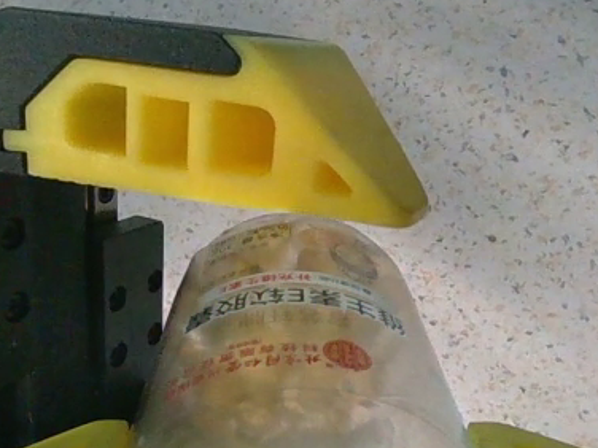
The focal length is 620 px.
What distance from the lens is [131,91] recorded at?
93 mm

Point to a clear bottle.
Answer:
(291, 332)

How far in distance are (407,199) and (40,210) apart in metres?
0.078

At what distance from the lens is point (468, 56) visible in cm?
28.3

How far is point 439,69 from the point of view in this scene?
288 mm

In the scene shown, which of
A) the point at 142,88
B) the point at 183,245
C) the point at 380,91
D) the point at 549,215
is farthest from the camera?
the point at 183,245

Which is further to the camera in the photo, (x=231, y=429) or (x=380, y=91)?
(x=380, y=91)

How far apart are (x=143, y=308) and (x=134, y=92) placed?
8.4 centimetres

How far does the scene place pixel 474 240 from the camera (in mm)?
281

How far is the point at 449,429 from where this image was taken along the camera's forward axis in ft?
0.259

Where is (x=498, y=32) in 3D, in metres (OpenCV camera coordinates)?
(0.089, -0.086, 0.279)

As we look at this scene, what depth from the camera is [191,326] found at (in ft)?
0.303

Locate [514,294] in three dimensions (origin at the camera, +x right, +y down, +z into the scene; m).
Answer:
(0.095, 0.031, 0.274)

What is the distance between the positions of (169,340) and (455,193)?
212 millimetres

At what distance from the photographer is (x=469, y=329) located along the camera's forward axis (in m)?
0.280

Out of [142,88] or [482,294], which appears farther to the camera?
[482,294]

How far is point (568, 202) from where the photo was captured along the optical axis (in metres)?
0.267

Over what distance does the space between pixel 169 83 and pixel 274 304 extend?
36 mm
